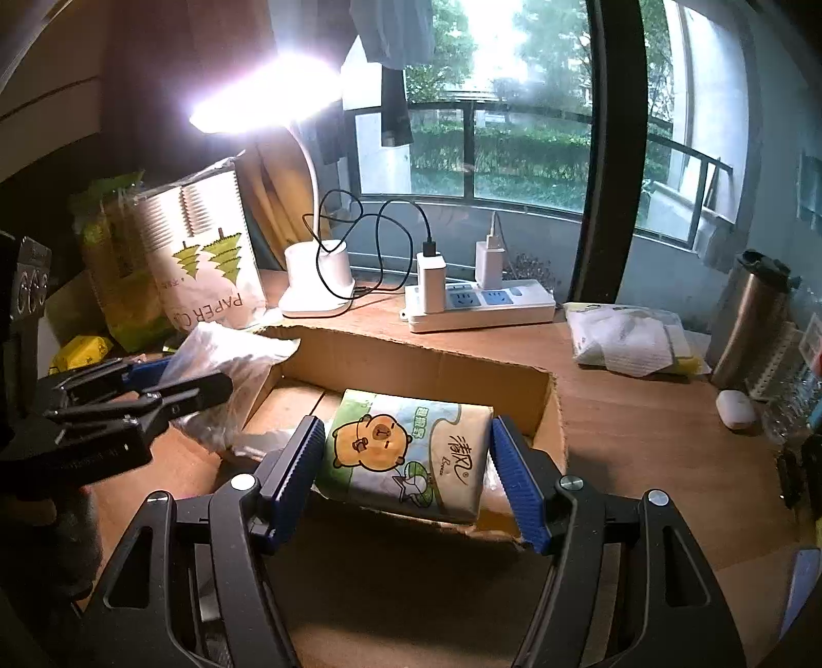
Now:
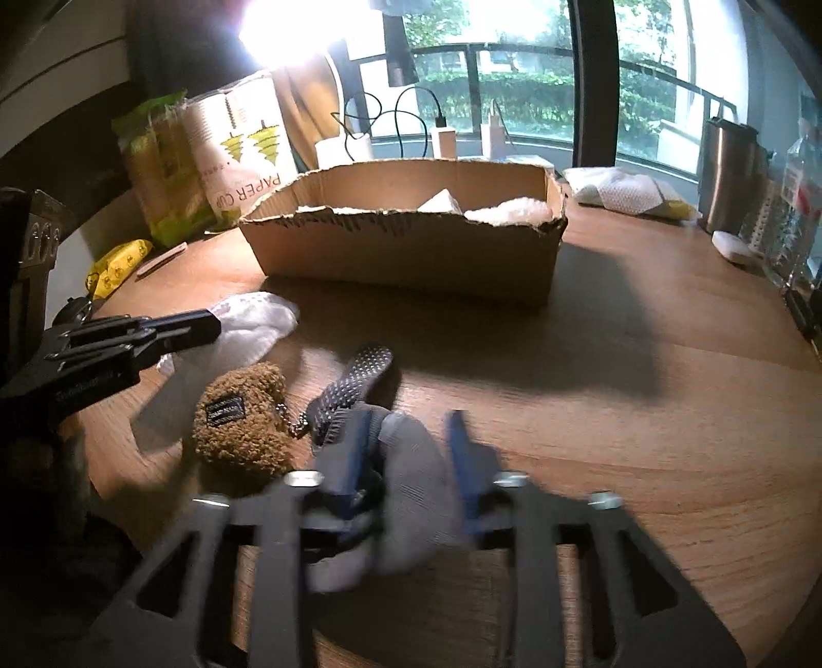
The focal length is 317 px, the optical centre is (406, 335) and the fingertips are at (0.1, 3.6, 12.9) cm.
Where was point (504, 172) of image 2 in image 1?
[495, 373]
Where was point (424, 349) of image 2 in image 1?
[382, 597]
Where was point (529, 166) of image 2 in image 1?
[528, 370]
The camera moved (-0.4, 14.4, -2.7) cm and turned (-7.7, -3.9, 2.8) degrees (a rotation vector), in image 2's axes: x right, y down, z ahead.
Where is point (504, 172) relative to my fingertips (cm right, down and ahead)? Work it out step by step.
Same point in image 1: (495, 373)
Lens distortion: too large to triangulate
Depth by eye ≈ 25.3 cm
Right of the camera ≈ 9.0 cm
Down from the camera ≈ -15.0 cm
Offset = (right, down, depth) − fingertips = (9.0, -15.0, 25.3) − (0.1, 3.6, 12.9) = (8.9, -18.6, 12.4) cm
Between the fingers? no
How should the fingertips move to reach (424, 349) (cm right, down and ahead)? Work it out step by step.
Same point in image 1: (382, 597)
Lens distortion: too large to triangulate
Depth by eye ≈ 19.7 cm
Right of the camera = (x − centre x) × depth ÷ focal length = (424 − 406) × 19.7 ÷ 317 = 1.1 cm
Down from the camera = (y − centre y) × depth ÷ focal length = (349 − 335) × 19.7 ÷ 317 = 0.9 cm
Offset = (right, down, depth) − fingertips = (1.1, 0.9, 19.7) − (0.1, 3.6, 12.9) = (1.0, -2.7, 6.8) cm
Between the fingers? no
